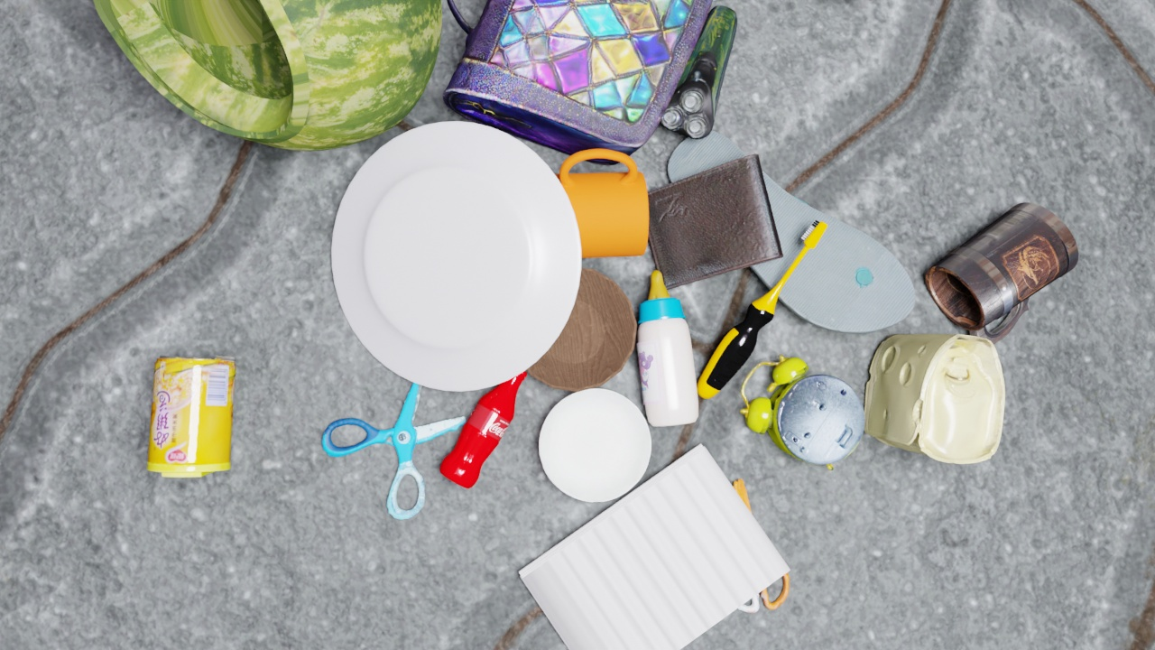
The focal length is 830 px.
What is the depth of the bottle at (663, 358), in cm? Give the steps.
Edge pixels: (655, 269), (674, 425)
Actual size across the line of sight: about 14.7 cm
Apparent size = sqrt((674 - 655)^2 + (425 - 269)^2) = 157 px
Depth = focal length * actual size / apparent size = 830 * 14.7 / 157 = 77.7 cm
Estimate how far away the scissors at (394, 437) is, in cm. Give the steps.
Edge pixels: (331, 422), (422, 509)
Actual size across the line of sight: about 11.7 cm
Apparent size = sqrt((422 - 331)^2 + (509 - 422)^2) = 126 px
Depth = focal length * actual size / apparent size = 830 * 11.7 / 126 = 77.1 cm
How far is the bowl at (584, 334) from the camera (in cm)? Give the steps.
Edge pixels: (613, 281), (555, 388)
Actual size across the line of sight: about 11.5 cm
Apparent size = sqrt((613 - 555)^2 + (388 - 281)^2) = 122 px
Depth = focal length * actual size / apparent size = 830 * 11.5 / 122 = 78.2 cm
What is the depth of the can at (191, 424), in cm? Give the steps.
Edge pixels: (191, 358), (191, 477)
Actual size across the line of sight: about 10.5 cm
Apparent size = 477 - 358 = 119 px
Depth = focal length * actual size / apparent size = 830 * 10.5 / 119 = 73.2 cm
